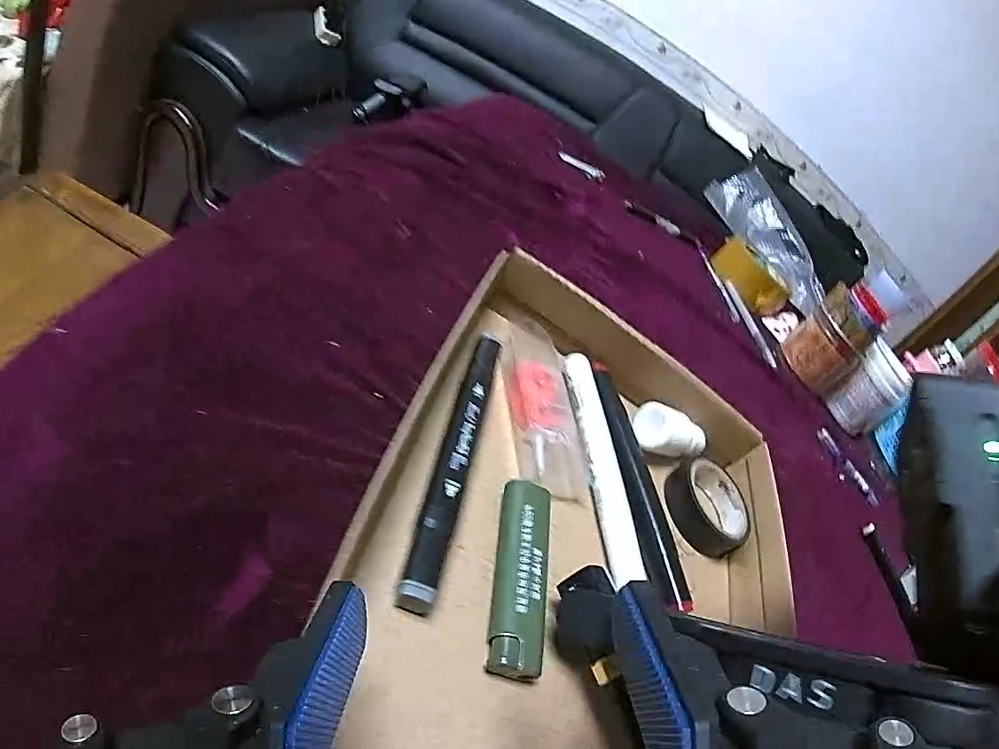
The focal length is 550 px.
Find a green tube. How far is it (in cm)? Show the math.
Pixel: (519, 578)
Opposite edges: (493, 578), (548, 583)
Size in pixels = sqrt((548 - 493)^2 + (583 - 578)^2) = 55 px
Real size: about 2.0 cm
Distance from the camera = focal length * real size / size in pixels = 550 * 2.0 / 55 = 20.0 cm
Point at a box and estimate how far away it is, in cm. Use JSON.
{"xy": [394, 468], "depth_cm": 17.2}
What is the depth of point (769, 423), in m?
0.43
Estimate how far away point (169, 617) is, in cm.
13.2
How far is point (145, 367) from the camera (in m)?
0.17
